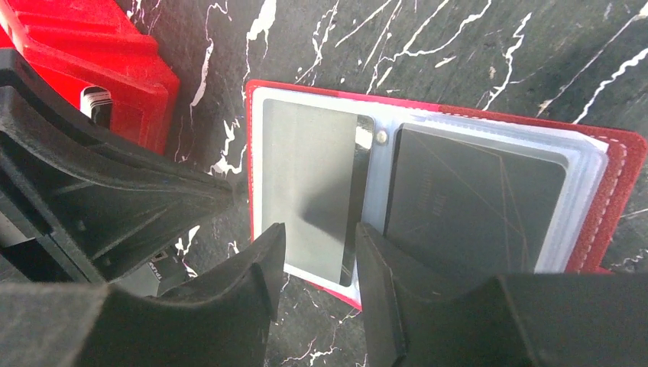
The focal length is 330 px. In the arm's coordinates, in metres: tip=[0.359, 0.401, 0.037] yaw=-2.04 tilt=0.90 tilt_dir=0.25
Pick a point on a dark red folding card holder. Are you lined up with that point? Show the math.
Dark red folding card holder: at (611, 168)
Spot straight below the gripper: (336, 222)
Error right in the image ≈ 0.096 m
Error up in the image ≈ 0.036 m
Image right, in the arm's axes = (cos(yaw), sin(yaw)) = (cos(-2.04), sin(-2.04)) = (-0.452, -0.892)
Image up, in the arm's axes = (-sin(yaw), cos(yaw)) = (0.892, -0.452)
Move = error right · image right + error up · image up = 0.096 · (-0.452, -0.892) + 0.036 · (0.892, -0.452) = (-0.011, -0.102) m
Target = tip + move = (0.359, 0.401) + (-0.011, -0.102) = (0.348, 0.299) m
Length of the move = √((-0.011)² + (-0.102)²) = 0.103 m
Lined up (within 0.02 m)? 0.103 ≥ 0.02, so no
